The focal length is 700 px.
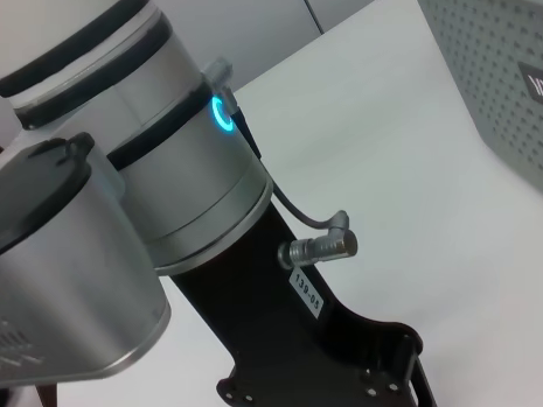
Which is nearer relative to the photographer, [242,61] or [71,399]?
[71,399]

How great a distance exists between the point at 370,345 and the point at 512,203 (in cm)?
18.5

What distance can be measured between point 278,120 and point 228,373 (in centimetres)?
28.7

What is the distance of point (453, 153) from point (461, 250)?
9.5cm

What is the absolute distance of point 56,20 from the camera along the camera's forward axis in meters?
0.196

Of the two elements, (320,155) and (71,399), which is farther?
(320,155)

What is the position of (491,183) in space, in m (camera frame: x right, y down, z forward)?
(0.136, -0.012, 0.442)

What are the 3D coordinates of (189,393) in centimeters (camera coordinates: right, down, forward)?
(-5.0, 11.5, 43.4)

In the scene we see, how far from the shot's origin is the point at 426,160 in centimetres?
49.2

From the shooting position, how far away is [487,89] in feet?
1.244

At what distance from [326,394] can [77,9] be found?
0.562 ft

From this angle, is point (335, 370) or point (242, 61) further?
point (242, 61)

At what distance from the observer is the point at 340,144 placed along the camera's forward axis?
56.6 cm

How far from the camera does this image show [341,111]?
0.606 metres

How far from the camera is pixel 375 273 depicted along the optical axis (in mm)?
432

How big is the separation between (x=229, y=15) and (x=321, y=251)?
1.896ft

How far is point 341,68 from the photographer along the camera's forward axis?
0.670m

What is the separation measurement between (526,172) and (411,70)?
0.215 meters

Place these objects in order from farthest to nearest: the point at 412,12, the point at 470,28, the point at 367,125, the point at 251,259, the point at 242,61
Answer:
the point at 242,61 → the point at 412,12 → the point at 367,125 → the point at 470,28 → the point at 251,259

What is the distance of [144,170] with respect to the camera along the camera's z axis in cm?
22.1

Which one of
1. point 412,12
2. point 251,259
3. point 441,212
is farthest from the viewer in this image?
point 412,12

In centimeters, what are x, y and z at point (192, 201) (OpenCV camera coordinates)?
(-2.6, -0.1, 23.0)

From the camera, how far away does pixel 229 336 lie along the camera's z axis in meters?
0.272
